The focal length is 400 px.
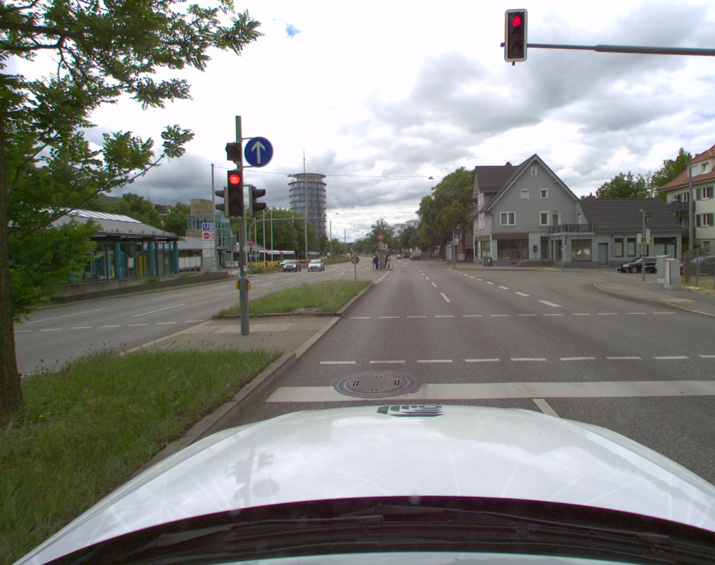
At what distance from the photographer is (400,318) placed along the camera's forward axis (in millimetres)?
9604

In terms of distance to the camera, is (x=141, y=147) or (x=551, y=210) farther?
(x=551, y=210)

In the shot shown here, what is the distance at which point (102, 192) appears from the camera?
381 centimetres

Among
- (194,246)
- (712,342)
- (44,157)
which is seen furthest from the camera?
(194,246)

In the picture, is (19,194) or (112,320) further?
(112,320)

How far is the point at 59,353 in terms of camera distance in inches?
300

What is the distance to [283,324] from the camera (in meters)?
9.13

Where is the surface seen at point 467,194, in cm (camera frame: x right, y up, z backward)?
(1653, 1286, -5671)

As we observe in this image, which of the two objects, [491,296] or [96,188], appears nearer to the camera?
[96,188]

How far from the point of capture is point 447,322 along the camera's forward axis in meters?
8.84

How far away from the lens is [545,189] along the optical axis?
1605 inches

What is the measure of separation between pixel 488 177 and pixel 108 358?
46232 millimetres

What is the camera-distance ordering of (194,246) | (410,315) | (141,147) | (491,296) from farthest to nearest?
1. (194,246)
2. (491,296)
3. (410,315)
4. (141,147)

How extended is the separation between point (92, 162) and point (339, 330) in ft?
17.1

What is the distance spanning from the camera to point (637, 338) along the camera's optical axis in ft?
21.8

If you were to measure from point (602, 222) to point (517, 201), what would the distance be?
8.77 metres

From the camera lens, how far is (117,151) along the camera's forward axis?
3635 millimetres

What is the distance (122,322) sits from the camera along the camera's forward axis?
11.3 meters

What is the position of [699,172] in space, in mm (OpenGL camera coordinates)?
(38183, 11973, -39394)

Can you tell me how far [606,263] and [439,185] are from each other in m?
30.3

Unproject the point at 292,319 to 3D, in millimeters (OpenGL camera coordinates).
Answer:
(-1484, -849, -9921)

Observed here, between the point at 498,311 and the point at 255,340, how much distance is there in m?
6.34

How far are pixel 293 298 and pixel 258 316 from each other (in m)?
2.18
